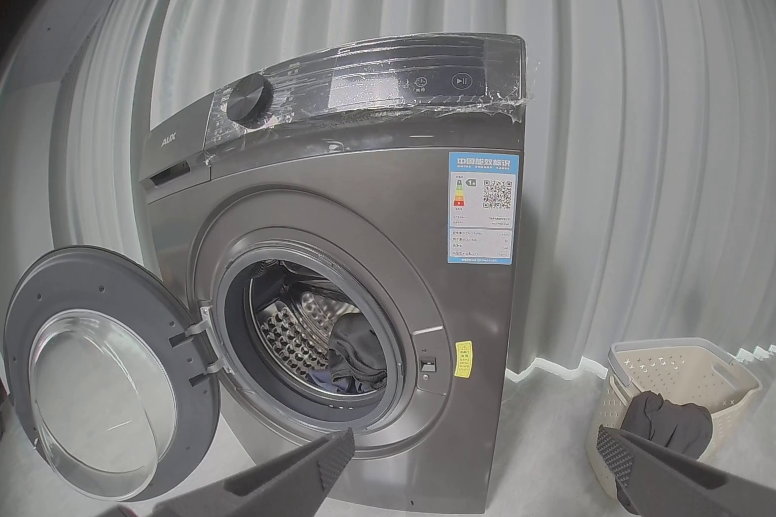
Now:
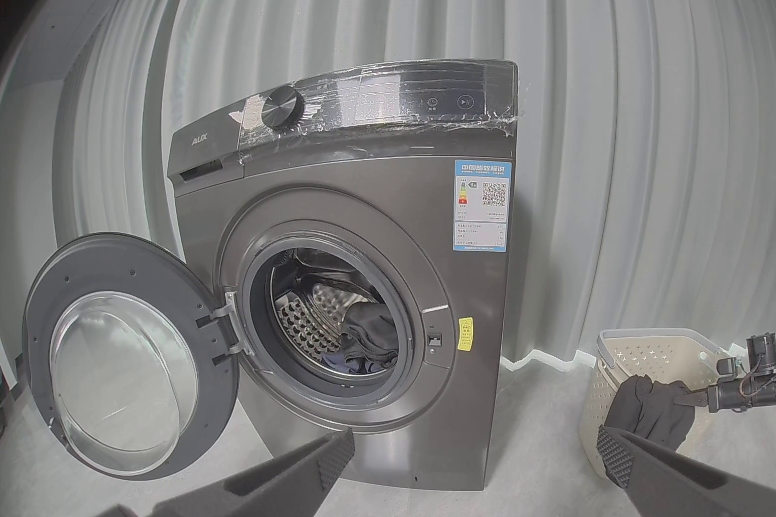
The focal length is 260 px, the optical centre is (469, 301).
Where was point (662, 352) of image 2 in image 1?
[674, 363]
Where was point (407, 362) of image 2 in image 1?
[397, 387]
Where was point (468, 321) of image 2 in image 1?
[466, 345]
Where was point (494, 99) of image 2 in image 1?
[497, 78]
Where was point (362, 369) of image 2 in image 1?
[351, 389]
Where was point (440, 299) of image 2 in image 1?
[433, 319]
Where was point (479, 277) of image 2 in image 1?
[479, 294]
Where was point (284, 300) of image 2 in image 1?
[271, 310]
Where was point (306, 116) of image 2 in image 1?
[274, 106]
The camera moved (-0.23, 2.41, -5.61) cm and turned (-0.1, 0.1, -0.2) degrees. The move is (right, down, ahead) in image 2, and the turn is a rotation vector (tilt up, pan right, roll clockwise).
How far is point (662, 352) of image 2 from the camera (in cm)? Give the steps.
Match in image 1: (674, 363)
Lens distortion: too large to triangulate
Depth by eye: about 68.5 cm
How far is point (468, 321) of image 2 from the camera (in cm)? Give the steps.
Match in image 1: (466, 345)
Lens distortion: small
Corrected for the turn = (466, 345) rotated by (0.1, -0.1, 0.2) degrees = (465, 345)
Disparity in y = 345 - 321 = 24 px
Pixels from centre = 345 - 301 = 44 px
Depth = (focal length * move down - pixels from centre * move ahead) / disparity = (260 * 2.41 - 44 * (-5.61)) / 24 = (626.6 - (-246.84)) / 24 = 873.44 / 24 = 36.4 cm
